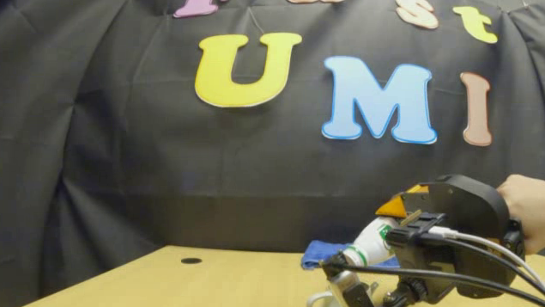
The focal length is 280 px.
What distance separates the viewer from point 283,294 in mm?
451

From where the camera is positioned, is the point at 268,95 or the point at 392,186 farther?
the point at 268,95

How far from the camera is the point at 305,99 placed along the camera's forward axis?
2.753 ft

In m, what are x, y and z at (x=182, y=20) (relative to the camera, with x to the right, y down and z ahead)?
(-0.391, -0.619, 0.955)

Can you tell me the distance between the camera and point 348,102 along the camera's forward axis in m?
0.821

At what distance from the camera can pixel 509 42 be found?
81.8 centimetres

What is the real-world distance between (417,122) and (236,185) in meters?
0.609

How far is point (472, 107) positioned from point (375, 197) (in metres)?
0.540

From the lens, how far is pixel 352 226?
76.2 cm

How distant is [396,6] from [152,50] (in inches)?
38.09

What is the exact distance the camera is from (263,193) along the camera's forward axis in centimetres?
79.5

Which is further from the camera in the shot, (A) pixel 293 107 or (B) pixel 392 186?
(A) pixel 293 107

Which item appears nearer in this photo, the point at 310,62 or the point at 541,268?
the point at 541,268

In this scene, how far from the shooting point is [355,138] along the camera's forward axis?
797 mm

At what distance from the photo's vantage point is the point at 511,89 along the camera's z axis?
30.99 inches

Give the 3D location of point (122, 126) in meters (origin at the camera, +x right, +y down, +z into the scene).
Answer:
(-0.530, -0.127, 0.859)

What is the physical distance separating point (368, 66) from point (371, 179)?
17.07 inches

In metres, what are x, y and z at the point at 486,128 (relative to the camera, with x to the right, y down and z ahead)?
(0.748, -0.141, 0.768)

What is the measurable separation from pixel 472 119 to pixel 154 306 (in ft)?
3.581

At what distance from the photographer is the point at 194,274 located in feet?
1.847

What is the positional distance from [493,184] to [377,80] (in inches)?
23.19
